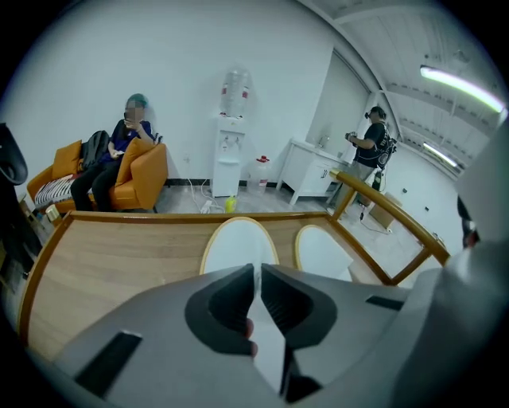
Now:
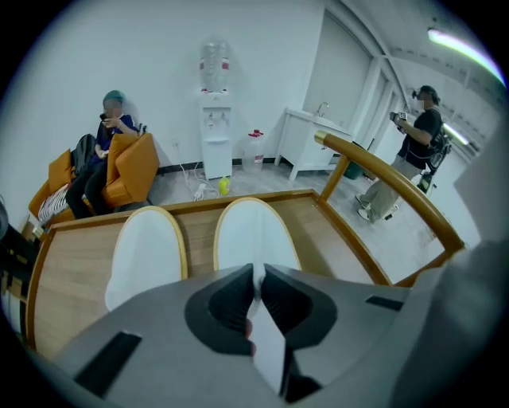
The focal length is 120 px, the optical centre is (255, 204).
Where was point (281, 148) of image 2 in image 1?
[284, 174]
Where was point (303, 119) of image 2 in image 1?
[306, 149]
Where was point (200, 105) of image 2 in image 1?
[218, 127]
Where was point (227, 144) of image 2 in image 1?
[236, 166]
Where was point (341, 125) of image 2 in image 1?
[339, 156]
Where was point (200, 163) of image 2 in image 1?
[208, 181]
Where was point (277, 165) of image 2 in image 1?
[279, 189]
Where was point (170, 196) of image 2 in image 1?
[175, 208]
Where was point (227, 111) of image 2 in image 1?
[241, 137]
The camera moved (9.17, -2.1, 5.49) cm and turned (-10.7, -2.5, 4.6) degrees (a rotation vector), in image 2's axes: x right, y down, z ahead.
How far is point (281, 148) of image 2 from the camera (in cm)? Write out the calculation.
Same point in image 1: (284, 174)
Lens distortion: small
Corrected for the turn = (284, 174) rotated by (10.7, 2.5, -4.6) degrees = (288, 145)
Shift in x = 288 − 281 = 7 px, too small to triangulate
Depth by eye ≈ 151.9 cm
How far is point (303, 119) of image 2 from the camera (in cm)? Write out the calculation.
Same point in image 1: (306, 149)
Lens distortion: too large to triangulate
Depth by eye ≈ 106.3 cm
